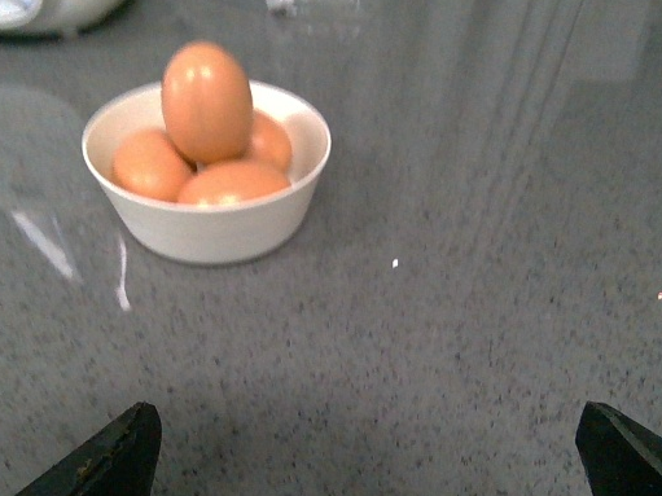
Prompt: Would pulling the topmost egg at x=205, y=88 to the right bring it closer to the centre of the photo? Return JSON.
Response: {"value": "yes"}

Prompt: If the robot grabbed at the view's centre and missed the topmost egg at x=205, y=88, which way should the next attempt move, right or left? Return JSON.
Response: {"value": "left"}

